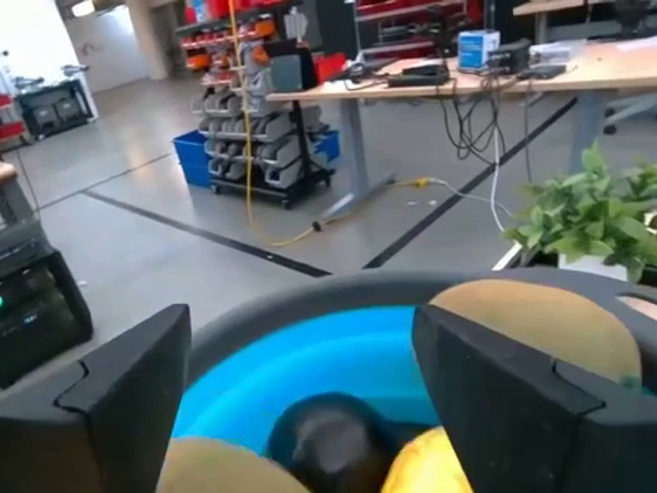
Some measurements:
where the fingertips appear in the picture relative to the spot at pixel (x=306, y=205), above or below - below
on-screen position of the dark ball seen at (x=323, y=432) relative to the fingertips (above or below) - below
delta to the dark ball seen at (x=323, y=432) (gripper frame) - 13 mm to the right, then 71 mm down, then 43 mm forward
